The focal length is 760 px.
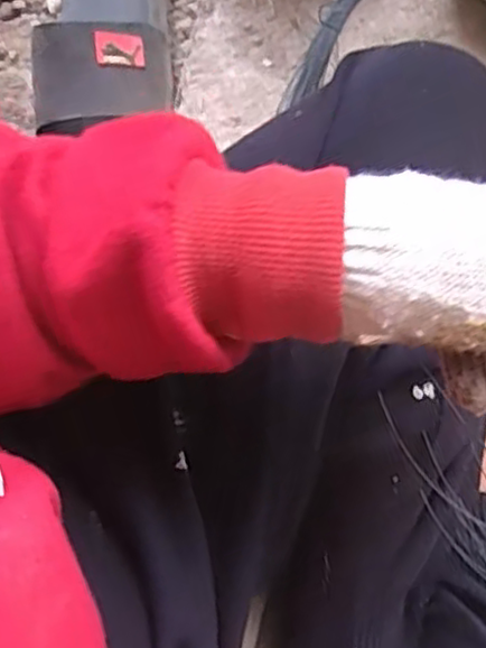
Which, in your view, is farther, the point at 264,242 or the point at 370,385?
the point at 370,385

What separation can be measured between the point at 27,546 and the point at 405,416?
0.22 m

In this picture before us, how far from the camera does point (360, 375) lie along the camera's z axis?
1.309 feet

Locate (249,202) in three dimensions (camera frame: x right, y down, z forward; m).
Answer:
(0.003, -0.039, 0.252)

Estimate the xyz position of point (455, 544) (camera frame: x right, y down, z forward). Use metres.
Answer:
(0.120, 0.124, 0.410)

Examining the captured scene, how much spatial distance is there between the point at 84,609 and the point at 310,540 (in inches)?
7.16

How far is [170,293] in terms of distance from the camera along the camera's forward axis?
24.7 centimetres

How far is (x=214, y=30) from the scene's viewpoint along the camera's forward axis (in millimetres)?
676

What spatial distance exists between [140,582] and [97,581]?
0.79 inches

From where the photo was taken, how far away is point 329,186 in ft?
0.82

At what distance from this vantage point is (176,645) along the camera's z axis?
34.9cm

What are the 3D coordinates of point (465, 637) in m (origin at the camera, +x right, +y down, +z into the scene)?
(0.123, 0.173, 0.399)

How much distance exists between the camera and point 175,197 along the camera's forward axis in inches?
9.81

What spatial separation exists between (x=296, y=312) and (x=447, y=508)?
0.708ft

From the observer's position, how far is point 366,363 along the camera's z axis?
0.40 meters

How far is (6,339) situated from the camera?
284 mm

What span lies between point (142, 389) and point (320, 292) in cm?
16.9

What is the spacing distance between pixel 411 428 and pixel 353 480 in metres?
0.04

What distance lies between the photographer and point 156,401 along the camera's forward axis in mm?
389

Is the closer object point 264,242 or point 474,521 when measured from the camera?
point 264,242
